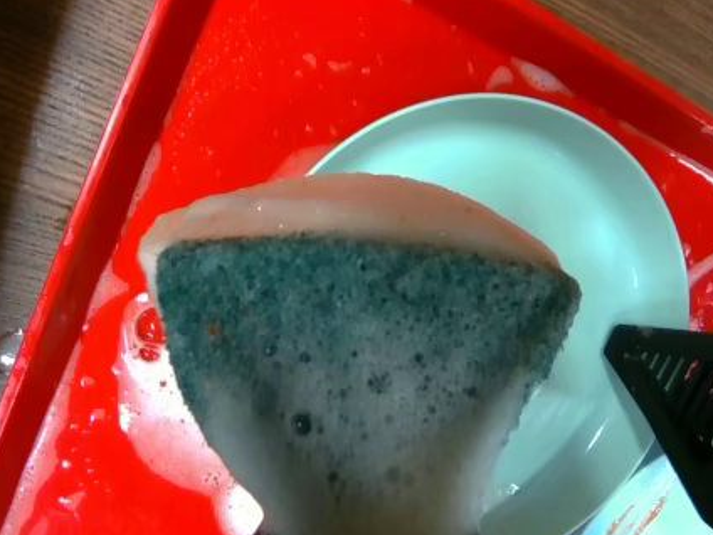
line length point (678, 485) to the soapy sponge at (362, 362): 0.266 meters
nearer the camera, the soapy sponge at (362, 362) or point (668, 261): the soapy sponge at (362, 362)
point (7, 508) z-depth: 0.193 meters
point (678, 485) z distance from camera: 0.263 meters
viewer distance to point (712, 0): 0.228 meters
point (15, 349)–point (7, 508) distance: 0.057 meters
